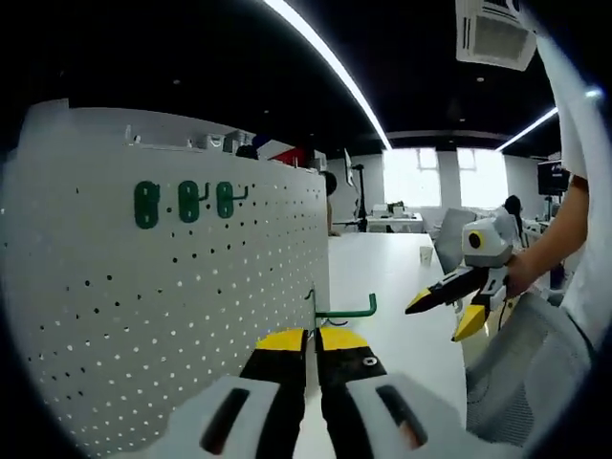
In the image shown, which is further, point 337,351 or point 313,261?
point 313,261

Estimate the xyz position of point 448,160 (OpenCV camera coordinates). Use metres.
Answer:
(3.950, -2.075, 4.447)

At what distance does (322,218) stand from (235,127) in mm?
3470

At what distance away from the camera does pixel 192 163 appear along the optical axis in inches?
7.39

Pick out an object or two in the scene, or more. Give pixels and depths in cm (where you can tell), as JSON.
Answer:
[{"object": "grey chair", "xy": [535, 373]}, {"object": "white pegboard mounting plate", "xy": [190, 316], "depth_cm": 18.8}, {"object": "green hook assembly", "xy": [342, 314]}]

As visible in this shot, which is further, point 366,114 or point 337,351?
point 366,114

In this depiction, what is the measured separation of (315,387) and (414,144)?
6.017 m

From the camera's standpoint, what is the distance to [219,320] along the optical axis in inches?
8.84

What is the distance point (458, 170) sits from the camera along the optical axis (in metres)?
4.317

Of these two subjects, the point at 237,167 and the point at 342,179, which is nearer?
the point at 237,167

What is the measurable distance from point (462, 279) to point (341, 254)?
0.983 meters

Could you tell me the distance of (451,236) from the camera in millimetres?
992

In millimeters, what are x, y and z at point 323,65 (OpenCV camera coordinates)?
(205, -2232, 1997)

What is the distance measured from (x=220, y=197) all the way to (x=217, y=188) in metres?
0.011

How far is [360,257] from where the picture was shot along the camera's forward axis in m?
1.114

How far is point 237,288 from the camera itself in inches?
10.02

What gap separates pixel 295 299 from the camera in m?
0.381

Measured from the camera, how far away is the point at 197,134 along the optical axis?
2.439 m
